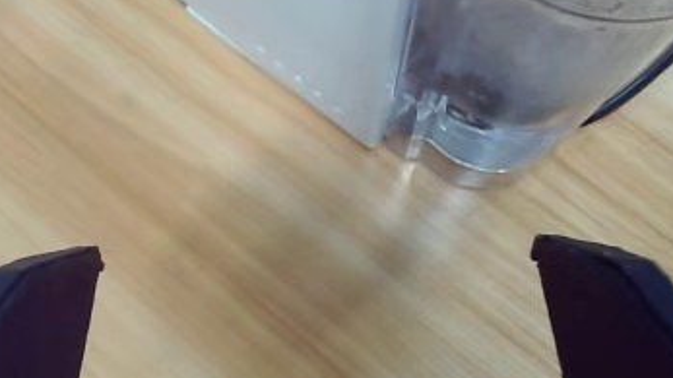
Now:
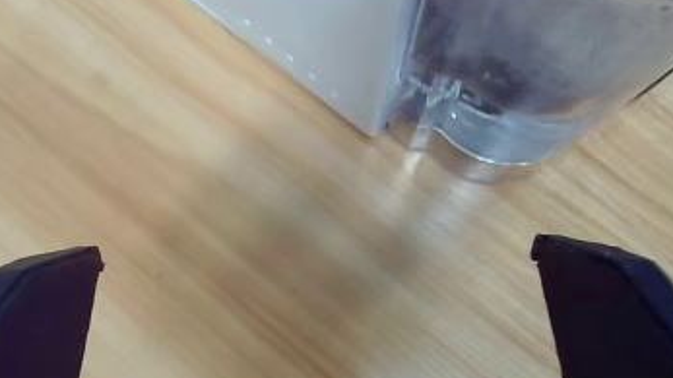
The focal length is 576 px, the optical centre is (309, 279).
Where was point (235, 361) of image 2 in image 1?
[247, 351]
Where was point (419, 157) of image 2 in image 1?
[414, 167]
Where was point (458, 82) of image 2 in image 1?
[445, 97]
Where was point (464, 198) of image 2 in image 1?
[456, 204]
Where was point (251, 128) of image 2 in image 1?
[263, 142]
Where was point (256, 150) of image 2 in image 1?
[268, 161]
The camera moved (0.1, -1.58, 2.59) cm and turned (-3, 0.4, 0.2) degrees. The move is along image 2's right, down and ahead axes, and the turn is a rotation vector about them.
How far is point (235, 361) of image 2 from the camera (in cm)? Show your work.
Match in image 1: (247, 351)
Lens distortion: small
With the camera's turn undone = (247, 351) rotated by (3, -0.4, -0.2) degrees = (243, 321)
Parallax in y = 321 - 361 = -40 px
Pixels from centre = 321 - 279 = 42 px
Depth = (focal length * move down - pixels from centre * move ahead) / parallax = (576 * (-1.58) - 42 * 2.59) / (-40) = (-910.08 - 108.78) / (-40) = -1018.86 / (-40) = 25.5 cm
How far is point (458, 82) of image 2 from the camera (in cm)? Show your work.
Match in image 1: (445, 97)
Lens distortion: small
With the camera's turn undone = (445, 97) rotated by (3, -0.4, -0.2) degrees = (442, 63)
Parallax in y = 63 - 82 = -19 px
Pixels from centre = 63 - 279 = -216 px
Depth = (focal length * move down - pixels from centre * move ahead) / parallax = (576 * (-1.58) - (-216) * 2.59) / (-19) = (-910.08 - (-559.44)) / (-19) = -350.64 / (-19) = 18.5 cm
